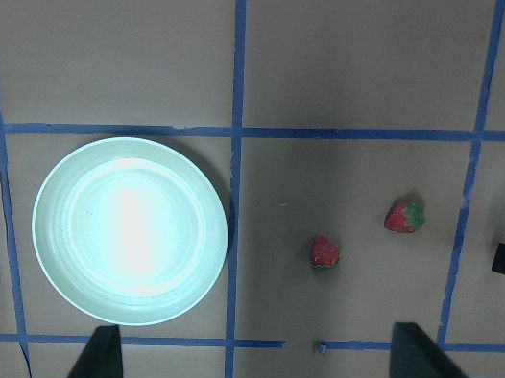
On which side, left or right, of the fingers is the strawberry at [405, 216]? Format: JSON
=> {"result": "right"}
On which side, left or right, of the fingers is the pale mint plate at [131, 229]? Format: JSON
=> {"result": "left"}
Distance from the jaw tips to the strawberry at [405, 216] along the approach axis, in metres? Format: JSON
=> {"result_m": 0.287}
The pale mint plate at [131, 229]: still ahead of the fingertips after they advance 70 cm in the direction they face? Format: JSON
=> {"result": false}
